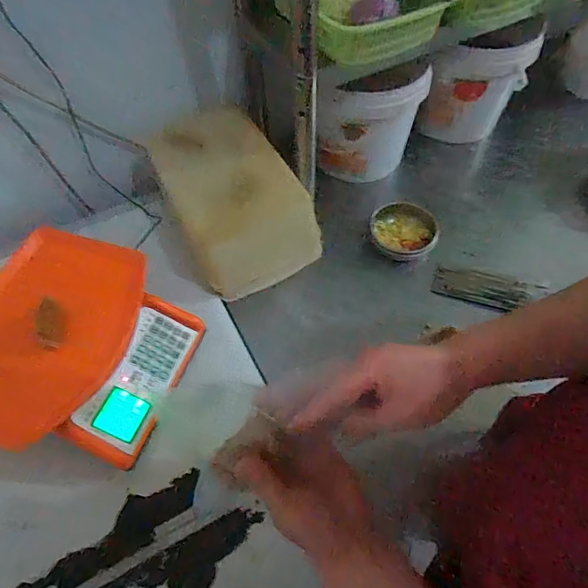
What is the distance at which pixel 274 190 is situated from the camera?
2.490ft

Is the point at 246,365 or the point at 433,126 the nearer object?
the point at 246,365

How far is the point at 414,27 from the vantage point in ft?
1.903

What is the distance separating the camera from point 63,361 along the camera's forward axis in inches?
24.35

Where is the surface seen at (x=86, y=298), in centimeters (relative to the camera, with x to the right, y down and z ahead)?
(-32.7, 0.8, 65.8)

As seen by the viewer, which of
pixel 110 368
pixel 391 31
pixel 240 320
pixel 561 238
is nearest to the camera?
pixel 391 31

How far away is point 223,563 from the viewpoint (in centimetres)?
53.0

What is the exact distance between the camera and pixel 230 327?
2.375 feet

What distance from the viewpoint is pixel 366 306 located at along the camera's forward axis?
0.760 metres

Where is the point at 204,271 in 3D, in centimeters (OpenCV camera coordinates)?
(-15.8, -3.9, 73.6)

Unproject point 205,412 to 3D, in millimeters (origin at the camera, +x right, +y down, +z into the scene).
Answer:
(-134, 178, 628)

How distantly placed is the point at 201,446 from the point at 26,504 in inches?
9.37

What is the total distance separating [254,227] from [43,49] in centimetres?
42.1

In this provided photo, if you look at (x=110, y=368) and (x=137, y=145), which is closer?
(x=110, y=368)

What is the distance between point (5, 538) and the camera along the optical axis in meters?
0.542

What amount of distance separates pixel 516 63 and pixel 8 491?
1105 millimetres

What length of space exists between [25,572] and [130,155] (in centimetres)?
67.8

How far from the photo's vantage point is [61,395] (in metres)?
0.599

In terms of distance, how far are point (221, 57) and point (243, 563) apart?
772mm

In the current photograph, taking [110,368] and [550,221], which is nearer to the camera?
[110,368]

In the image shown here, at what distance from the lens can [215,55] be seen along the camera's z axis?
0.709 m

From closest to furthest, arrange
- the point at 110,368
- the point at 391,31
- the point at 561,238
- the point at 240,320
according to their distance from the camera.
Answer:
the point at 391,31, the point at 110,368, the point at 240,320, the point at 561,238

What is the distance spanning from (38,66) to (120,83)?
12.1 centimetres
